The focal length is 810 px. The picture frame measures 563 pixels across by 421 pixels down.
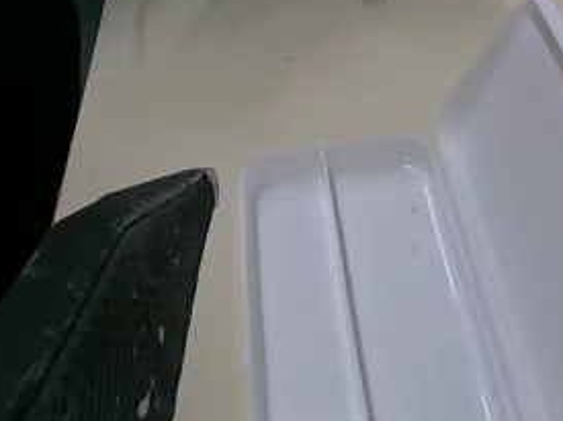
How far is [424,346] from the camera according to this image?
0.304 meters

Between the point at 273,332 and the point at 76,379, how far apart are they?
250 mm

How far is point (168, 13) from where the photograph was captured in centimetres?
46.9

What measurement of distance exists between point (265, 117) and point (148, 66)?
78mm

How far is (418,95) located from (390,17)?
0.071 m

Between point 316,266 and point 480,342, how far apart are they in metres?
0.073

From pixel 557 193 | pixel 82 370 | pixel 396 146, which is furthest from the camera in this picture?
pixel 396 146

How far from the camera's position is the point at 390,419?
0.945ft

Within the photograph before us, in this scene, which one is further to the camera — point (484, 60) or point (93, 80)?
point (93, 80)

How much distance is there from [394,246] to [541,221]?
0.250 feet

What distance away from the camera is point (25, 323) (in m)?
0.071

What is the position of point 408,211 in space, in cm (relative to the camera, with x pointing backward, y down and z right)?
(-35.0, 0.1, 5.5)

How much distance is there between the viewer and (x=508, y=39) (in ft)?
1.018

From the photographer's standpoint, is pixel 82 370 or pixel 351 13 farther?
pixel 351 13

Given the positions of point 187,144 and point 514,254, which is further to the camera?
point 187,144

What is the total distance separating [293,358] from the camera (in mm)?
309

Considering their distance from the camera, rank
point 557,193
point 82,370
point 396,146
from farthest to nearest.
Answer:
point 396,146 → point 557,193 → point 82,370

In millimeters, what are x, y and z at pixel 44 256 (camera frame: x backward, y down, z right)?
(-80, 4, -21)

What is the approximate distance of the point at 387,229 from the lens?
13.53 inches

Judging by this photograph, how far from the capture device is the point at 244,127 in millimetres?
398

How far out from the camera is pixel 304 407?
296 mm

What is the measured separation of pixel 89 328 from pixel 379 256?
269 millimetres

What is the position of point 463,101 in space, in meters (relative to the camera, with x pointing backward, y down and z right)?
(-0.349, -0.048, 0.080)
